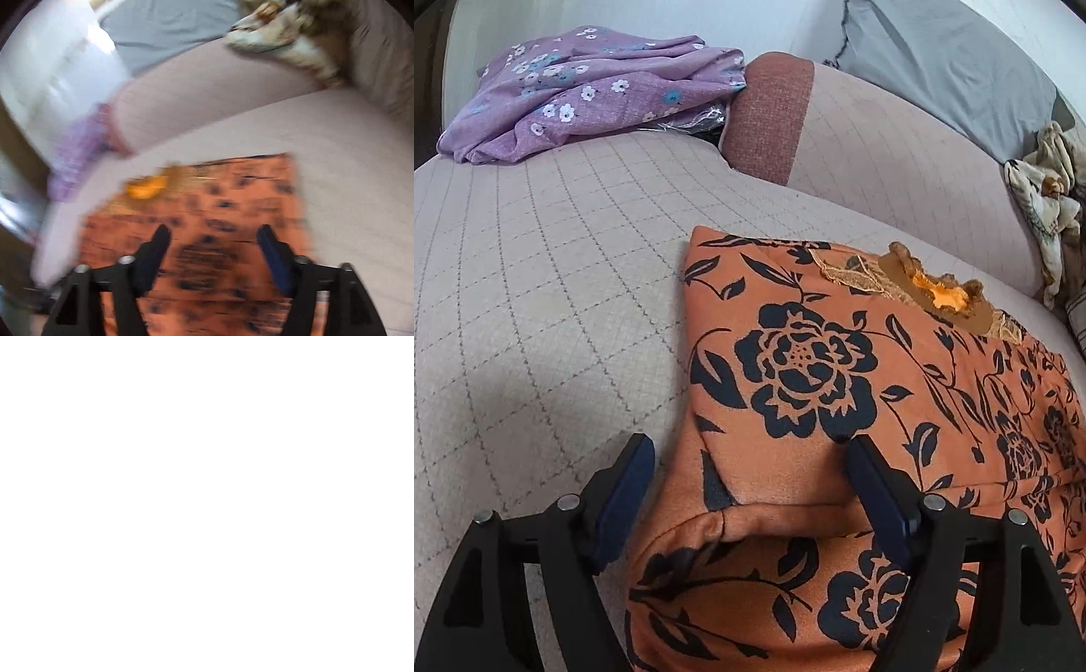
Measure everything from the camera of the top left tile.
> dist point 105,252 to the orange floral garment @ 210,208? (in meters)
Straight-line distance, point 105,252 to the orange floral garment @ 210,208: 0.226 meters.
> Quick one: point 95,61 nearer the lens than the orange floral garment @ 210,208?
no
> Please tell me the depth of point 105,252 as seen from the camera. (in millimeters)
From where the picture was taken, point 105,252 is about 247 millimeters away.
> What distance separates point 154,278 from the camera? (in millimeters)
In this image, the depth of point 154,278 is roughly 74 millimeters.
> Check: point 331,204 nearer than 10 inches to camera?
yes
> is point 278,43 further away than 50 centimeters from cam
no
